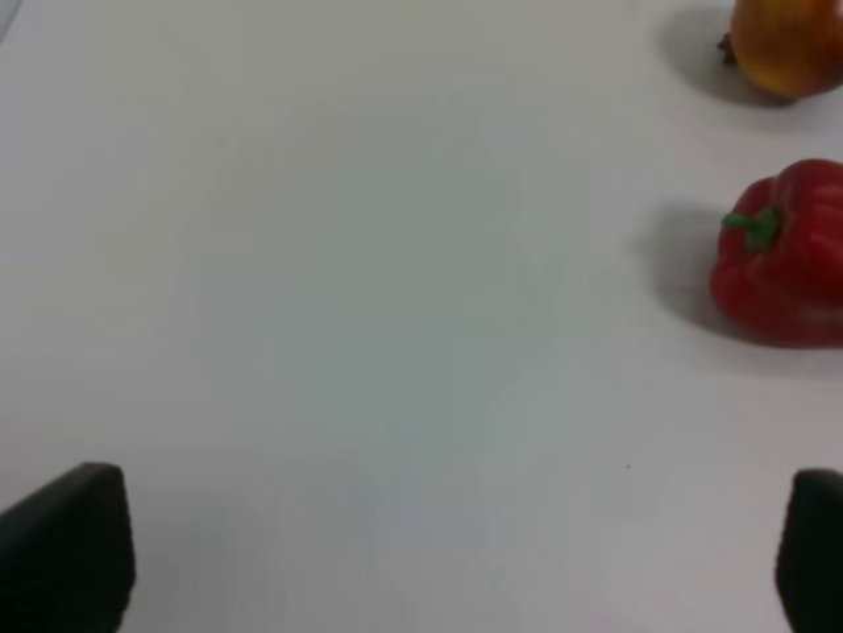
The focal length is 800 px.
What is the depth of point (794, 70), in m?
0.375
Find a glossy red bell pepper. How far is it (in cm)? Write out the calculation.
Position in the image: (777, 276)
Edges: (776, 177), (776, 343)
Size in the image = 343 - 177 = 166 px
True size ≈ 6.9 cm
Distance from the camera = focal length * true size / size in the image = 800 * 6.9 / 166 = 33.3 cm
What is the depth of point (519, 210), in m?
0.382
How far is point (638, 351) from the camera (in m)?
0.351
